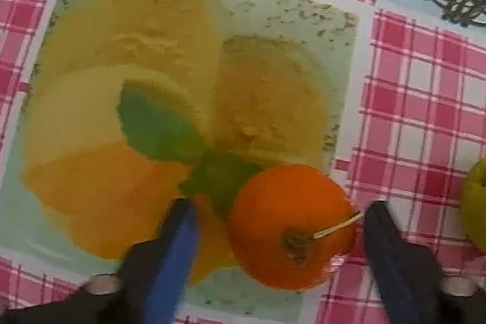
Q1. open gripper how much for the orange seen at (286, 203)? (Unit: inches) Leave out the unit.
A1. 1.4

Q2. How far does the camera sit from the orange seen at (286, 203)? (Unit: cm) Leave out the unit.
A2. 10.5

